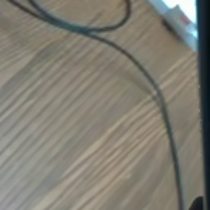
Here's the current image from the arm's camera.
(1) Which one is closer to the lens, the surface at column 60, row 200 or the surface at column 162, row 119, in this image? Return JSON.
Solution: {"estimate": "surface at column 60, row 200"}
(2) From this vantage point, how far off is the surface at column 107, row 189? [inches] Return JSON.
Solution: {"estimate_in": 20.9}
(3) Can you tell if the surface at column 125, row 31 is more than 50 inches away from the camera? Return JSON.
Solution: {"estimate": false}
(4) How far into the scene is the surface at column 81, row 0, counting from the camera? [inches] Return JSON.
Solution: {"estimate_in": 24.6}
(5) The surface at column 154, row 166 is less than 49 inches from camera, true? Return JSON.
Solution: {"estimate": true}
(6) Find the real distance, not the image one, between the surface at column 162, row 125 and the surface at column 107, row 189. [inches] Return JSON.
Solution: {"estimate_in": 4.7}
